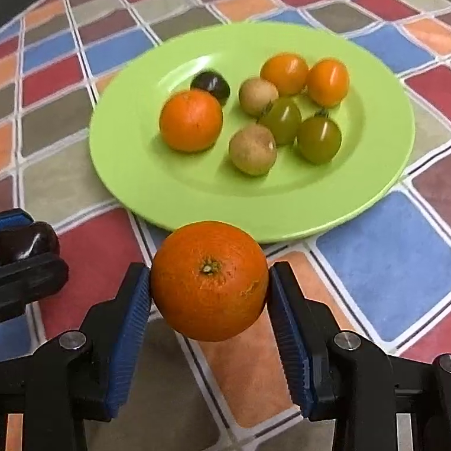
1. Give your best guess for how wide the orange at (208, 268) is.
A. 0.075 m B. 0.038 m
B.
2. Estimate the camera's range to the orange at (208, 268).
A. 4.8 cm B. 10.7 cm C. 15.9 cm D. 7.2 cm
B.
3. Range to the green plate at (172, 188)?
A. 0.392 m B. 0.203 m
B.
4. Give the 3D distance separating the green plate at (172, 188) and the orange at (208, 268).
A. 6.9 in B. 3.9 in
B.
